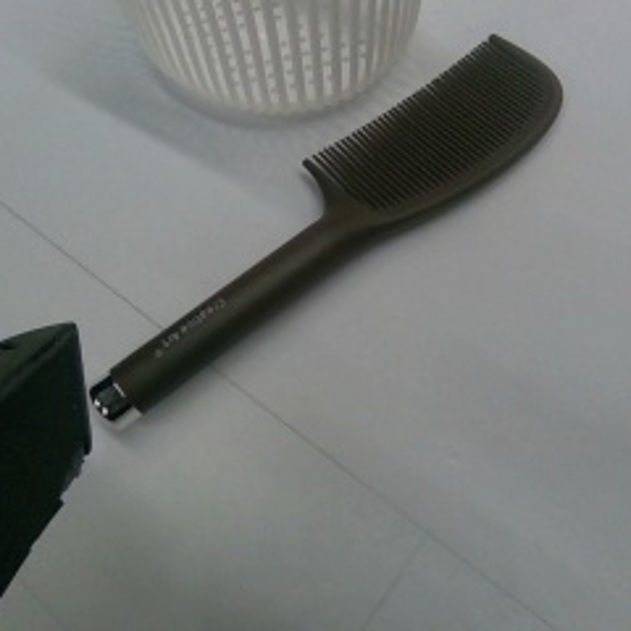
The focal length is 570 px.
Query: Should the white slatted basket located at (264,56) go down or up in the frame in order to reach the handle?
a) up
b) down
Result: b
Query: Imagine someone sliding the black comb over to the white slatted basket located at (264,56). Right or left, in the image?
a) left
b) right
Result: a
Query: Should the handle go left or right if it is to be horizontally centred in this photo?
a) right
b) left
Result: a
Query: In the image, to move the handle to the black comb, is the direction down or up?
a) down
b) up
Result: b
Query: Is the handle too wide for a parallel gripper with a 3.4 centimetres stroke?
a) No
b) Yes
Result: a
